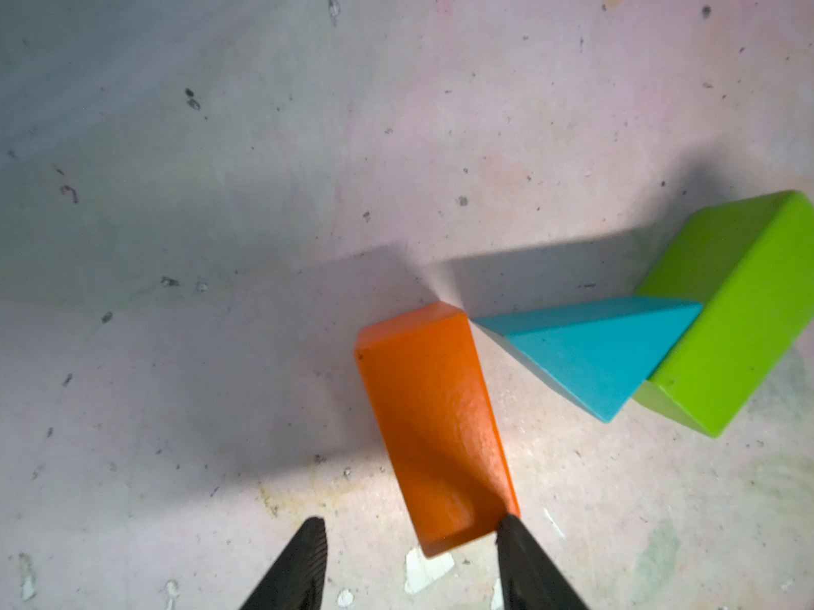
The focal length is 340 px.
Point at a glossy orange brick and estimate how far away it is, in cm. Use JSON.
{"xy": [463, 507], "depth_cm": 9.0}
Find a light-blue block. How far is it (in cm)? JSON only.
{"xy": [591, 348], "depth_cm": 9.0}
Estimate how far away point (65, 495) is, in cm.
10.9
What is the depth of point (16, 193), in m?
0.095
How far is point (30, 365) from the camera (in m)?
0.102
